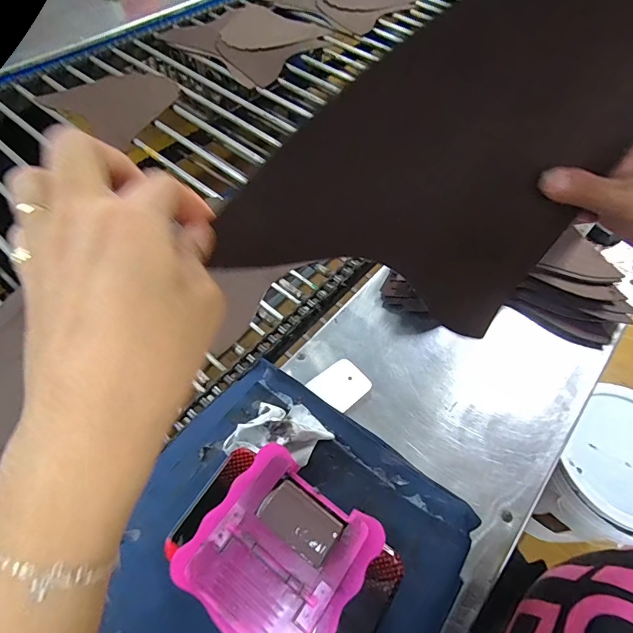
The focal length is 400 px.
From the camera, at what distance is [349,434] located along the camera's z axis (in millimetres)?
437

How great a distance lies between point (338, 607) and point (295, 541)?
0.046 m

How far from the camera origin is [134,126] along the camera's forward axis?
0.791 m

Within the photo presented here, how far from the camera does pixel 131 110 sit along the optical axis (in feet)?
2.641

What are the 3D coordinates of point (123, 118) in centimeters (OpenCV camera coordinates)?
(-38.4, -39.4, 80.0)

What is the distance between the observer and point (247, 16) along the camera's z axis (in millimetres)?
1056

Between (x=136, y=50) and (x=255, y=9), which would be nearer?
(x=136, y=50)

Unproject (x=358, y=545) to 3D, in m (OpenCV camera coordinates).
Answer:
(0.028, 0.154, 0.270)

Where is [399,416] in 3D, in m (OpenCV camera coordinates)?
(0.094, 0.114, 0.457)

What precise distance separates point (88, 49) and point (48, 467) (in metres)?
1.105

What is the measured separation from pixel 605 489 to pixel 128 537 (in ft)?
2.826

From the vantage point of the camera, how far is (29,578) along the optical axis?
113 millimetres

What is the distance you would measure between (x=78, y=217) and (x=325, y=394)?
1.158 ft

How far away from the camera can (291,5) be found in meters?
1.073

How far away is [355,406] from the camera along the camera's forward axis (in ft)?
1.499

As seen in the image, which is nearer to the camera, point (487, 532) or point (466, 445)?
point (487, 532)

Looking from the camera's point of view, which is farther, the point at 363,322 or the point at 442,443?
the point at 363,322

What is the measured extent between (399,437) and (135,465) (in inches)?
14.08

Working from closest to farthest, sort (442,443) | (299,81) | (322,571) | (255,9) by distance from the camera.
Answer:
(322,571) < (442,443) < (299,81) < (255,9)

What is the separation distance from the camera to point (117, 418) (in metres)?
0.127

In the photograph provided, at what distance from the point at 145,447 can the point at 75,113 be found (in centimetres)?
90.7

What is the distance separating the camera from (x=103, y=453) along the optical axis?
0.408ft

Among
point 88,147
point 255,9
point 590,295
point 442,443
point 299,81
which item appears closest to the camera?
point 88,147
